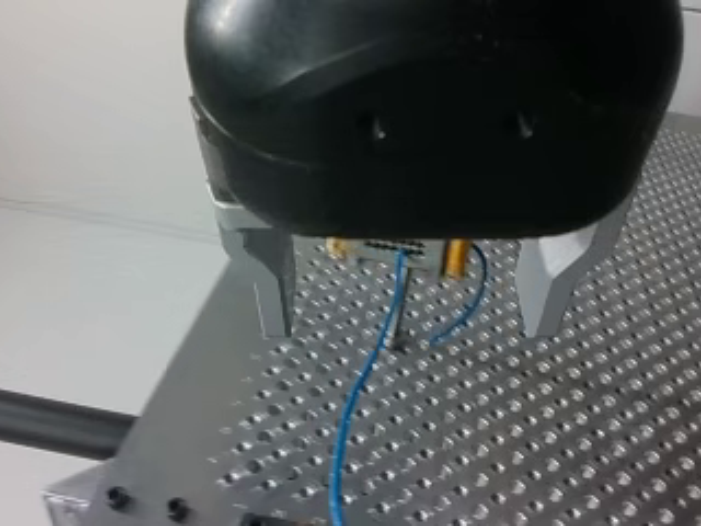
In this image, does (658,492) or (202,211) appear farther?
(202,211)

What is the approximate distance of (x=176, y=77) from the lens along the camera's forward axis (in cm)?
143.1

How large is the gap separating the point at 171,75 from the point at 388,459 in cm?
124.4

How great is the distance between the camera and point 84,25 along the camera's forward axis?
140.6cm

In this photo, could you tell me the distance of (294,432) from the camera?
0.375m

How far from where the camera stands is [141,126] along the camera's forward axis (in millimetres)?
1516

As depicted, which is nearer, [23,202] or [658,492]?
[658,492]

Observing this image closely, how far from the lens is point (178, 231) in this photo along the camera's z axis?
5.469 ft

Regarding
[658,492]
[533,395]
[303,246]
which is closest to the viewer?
[658,492]

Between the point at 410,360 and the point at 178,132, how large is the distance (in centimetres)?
120.7

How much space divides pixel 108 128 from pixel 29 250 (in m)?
0.358

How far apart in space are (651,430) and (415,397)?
0.479 feet

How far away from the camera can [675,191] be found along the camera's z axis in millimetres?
666

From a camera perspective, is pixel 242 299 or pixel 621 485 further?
pixel 242 299

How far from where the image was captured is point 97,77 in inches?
57.76

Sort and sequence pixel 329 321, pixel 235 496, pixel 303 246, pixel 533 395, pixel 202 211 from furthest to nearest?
pixel 202 211 > pixel 303 246 > pixel 329 321 > pixel 533 395 > pixel 235 496

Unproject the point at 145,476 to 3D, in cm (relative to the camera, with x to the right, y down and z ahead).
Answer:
(-10.6, 11.1, 34.4)

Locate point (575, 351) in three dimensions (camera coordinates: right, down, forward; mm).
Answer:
(156, 62, 459)

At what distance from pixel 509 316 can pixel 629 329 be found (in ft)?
0.288

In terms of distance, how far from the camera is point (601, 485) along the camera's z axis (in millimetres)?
367

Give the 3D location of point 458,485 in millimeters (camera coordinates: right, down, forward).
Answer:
(59, 121, 358)

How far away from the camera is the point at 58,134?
61.86 inches

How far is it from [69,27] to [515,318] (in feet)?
4.221
